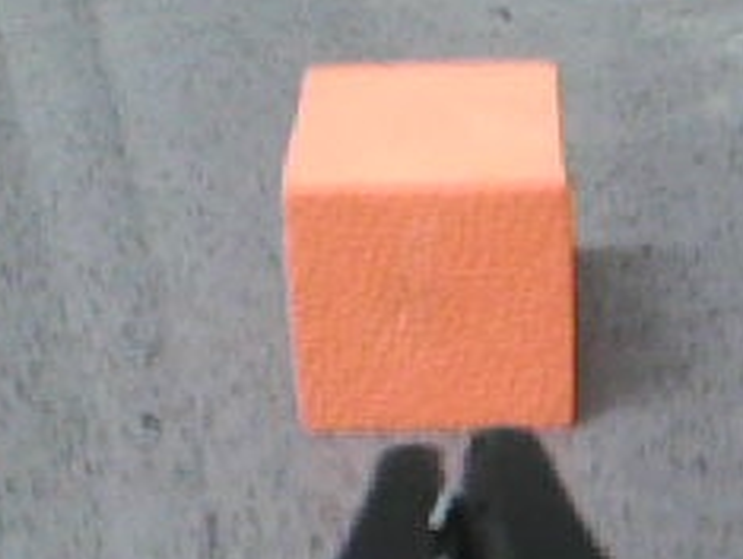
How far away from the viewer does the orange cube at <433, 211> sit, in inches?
Around 12.4 in.
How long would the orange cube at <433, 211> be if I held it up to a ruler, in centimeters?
It's about 8.2 cm long.
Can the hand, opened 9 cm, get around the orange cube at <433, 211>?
Yes
